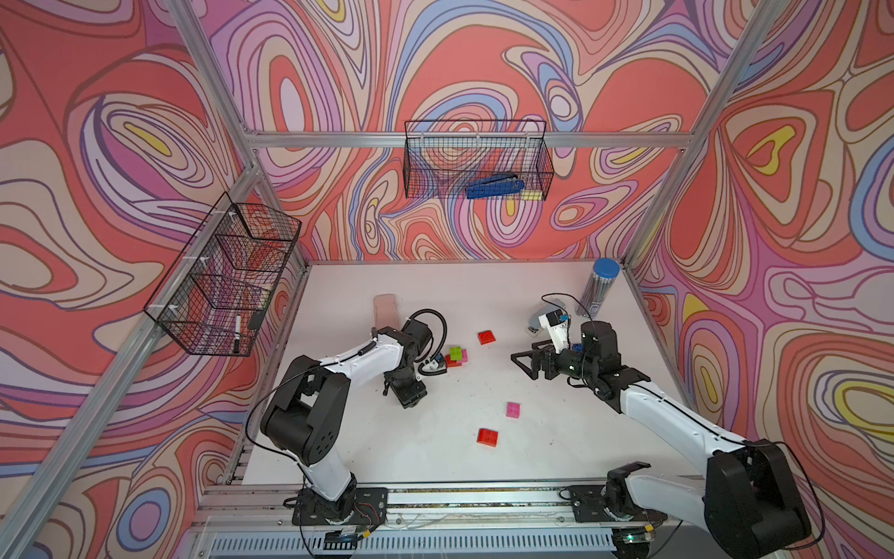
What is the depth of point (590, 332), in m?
0.674
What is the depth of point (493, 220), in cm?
114.3
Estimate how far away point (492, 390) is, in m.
0.922
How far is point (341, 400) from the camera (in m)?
0.479
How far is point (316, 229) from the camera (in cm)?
115.9
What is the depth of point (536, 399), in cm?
91.1
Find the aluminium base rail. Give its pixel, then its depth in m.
(475, 519), 0.742 m
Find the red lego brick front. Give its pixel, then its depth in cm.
(489, 437), 83.1 cm
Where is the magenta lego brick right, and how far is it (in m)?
(514, 410), 0.874 m
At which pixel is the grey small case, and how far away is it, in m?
(531, 330), 1.029 m
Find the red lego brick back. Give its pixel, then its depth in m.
(485, 337), 1.004 m
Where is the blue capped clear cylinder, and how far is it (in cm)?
(606, 269), 92.9 cm
